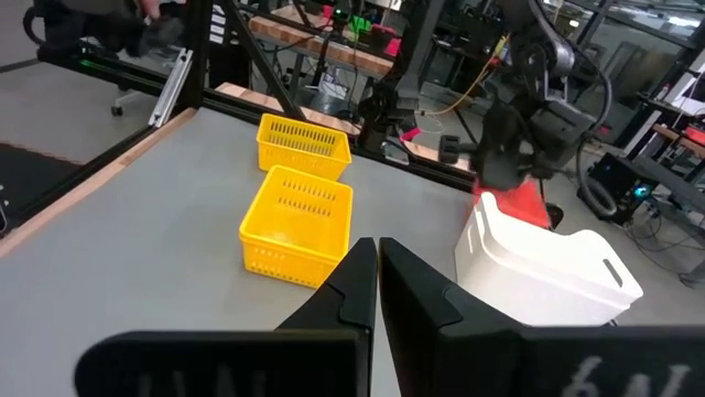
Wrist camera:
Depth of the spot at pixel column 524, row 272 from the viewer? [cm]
41.8 cm
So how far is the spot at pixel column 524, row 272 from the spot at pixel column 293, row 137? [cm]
42.2 cm
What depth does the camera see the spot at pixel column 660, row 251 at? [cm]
272.3 cm
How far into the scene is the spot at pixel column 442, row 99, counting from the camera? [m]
3.767 m
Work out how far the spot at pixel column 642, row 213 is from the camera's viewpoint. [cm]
310.2 cm
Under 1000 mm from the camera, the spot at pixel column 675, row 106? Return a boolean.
false
